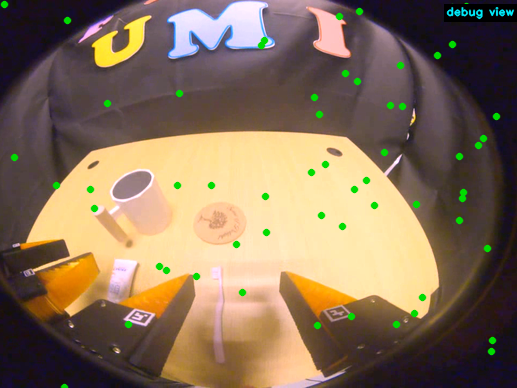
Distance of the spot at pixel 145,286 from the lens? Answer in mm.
About 183 mm
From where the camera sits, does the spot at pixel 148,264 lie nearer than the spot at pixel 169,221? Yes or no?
Yes
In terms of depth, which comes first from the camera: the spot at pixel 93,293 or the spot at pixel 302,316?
The spot at pixel 302,316
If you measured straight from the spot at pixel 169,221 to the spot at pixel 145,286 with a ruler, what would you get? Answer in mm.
About 134 mm
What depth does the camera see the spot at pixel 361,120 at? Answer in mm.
About 589 mm
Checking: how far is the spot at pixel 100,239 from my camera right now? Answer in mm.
About 239 mm
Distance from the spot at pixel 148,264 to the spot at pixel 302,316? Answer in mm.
About 241 mm
